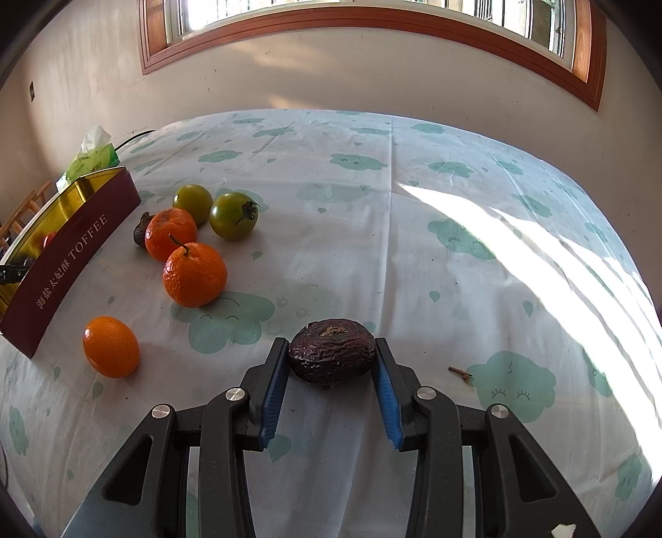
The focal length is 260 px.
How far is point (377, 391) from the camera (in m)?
0.100
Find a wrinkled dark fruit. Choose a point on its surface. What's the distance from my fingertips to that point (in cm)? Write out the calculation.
Where the fingertips would meet: pixel (330, 351), depth ≈ 12.9 cm
Wrinkled dark fruit: pixel (329, 351), depth ≈ 10.1 cm
Forward = object depth − fingertip depth = 10.1 − 12.9 = -2.8 cm
Right of the fingertips ≈ -0.1 cm
Down from the fingertips ≈ -0.8 cm
Distance = √(forward² + right² + down²) = √((-2.8)² + (-0.1)² + (-0.8)²) = 2.9 cm
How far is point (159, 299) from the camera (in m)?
0.148
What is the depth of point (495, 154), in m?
0.336
